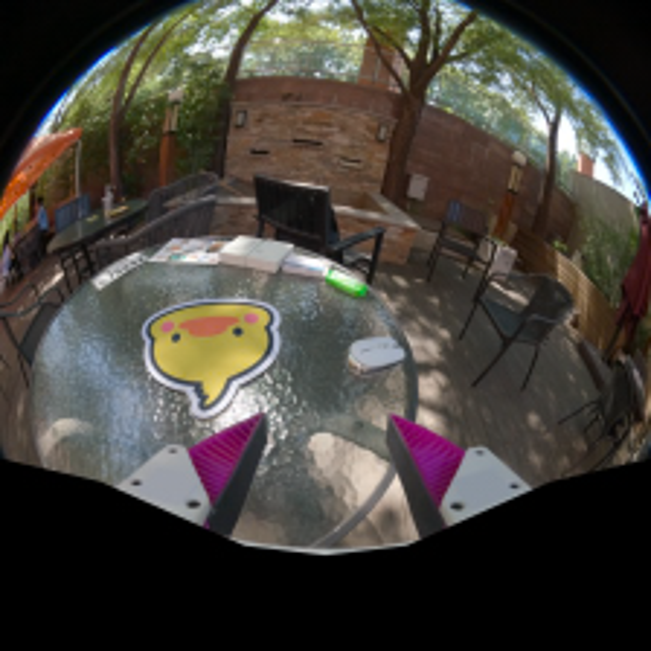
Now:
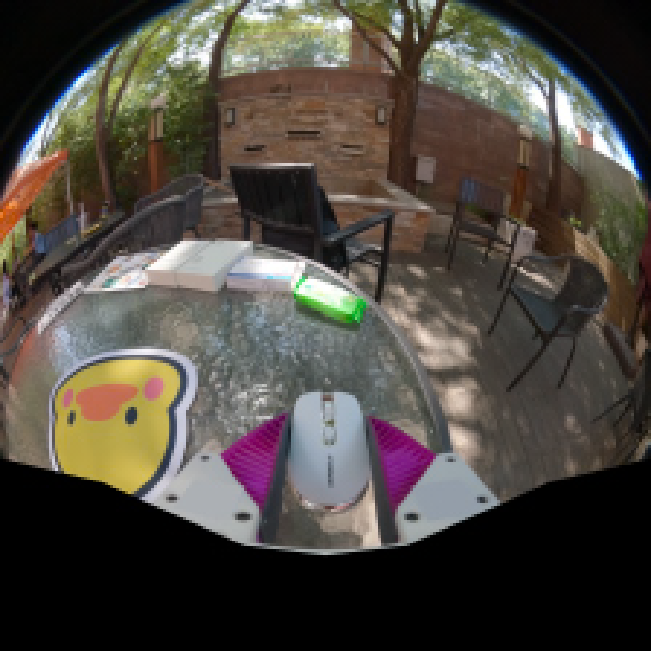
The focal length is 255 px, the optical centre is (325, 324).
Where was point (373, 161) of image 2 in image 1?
[369, 175]
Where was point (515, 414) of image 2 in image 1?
[479, 405]
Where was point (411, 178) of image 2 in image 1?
[403, 194]
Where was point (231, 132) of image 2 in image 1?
[239, 133]
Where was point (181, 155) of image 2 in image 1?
[190, 150]
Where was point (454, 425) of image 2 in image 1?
[424, 408]
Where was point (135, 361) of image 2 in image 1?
[228, 305]
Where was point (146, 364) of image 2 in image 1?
[239, 307]
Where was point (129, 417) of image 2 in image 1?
[236, 332]
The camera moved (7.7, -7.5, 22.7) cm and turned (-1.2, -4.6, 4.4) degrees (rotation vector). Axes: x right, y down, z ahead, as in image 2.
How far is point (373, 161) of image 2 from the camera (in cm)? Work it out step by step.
Same point in image 1: (369, 175)
Lens distortion: too large to triangulate
Estimated depth ≈ 320.1 cm
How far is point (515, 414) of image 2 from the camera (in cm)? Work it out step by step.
Same point in image 1: (479, 405)
Lens distortion: too large to triangulate
Estimated depth ≈ 95.4 cm
